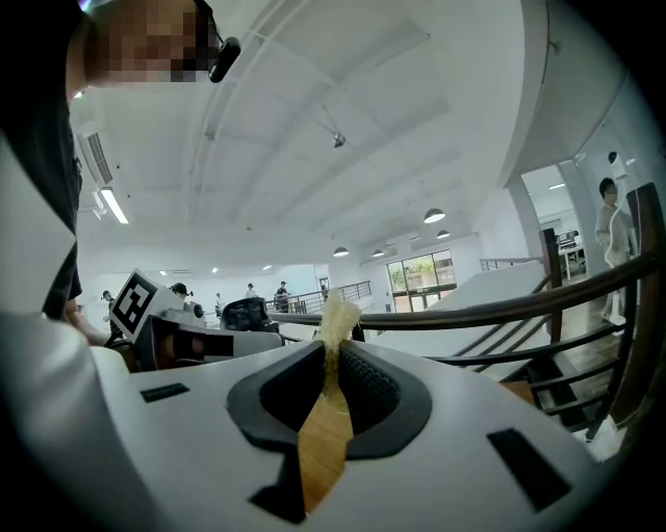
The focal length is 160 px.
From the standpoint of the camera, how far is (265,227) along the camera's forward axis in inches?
186.55

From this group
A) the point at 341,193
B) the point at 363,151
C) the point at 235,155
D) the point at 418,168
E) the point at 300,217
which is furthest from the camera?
the point at 300,217

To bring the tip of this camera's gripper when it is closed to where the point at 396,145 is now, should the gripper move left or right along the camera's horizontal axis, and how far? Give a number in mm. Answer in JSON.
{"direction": "right", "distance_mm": 1364}

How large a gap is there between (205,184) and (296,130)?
78.74 inches

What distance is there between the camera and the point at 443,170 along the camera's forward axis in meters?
3.27

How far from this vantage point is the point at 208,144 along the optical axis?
159.6 centimetres

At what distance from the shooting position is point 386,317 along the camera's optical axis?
0.73m

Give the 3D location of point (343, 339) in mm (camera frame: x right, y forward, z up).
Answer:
(9, 102, -52)

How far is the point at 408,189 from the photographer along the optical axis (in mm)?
4109

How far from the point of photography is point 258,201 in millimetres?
3716

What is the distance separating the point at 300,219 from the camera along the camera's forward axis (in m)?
5.18

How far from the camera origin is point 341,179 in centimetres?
358.7

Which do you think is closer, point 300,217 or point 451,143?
point 451,143

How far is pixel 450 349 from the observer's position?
1603mm

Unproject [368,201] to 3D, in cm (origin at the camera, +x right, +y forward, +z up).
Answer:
(117.8, 462.9, 199.4)

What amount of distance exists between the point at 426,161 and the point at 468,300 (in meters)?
3.34

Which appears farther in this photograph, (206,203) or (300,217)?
(300,217)

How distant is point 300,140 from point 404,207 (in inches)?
163.26

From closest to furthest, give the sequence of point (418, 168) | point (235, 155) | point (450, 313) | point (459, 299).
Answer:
point (450, 313), point (459, 299), point (235, 155), point (418, 168)

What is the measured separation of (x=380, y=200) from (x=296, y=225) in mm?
2988

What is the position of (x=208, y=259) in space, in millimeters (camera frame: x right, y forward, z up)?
(-3462, 3764, 151)

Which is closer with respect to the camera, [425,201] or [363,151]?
[363,151]

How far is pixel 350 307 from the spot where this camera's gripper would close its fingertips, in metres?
0.03

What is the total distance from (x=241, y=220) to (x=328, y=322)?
5.15 m

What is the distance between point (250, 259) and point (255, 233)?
0.83m

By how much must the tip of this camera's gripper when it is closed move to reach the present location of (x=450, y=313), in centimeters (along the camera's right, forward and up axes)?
(49.1, 42.6, -14.6)

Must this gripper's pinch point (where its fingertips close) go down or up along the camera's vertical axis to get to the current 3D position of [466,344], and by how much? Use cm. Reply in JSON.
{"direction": "down", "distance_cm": 94.3}
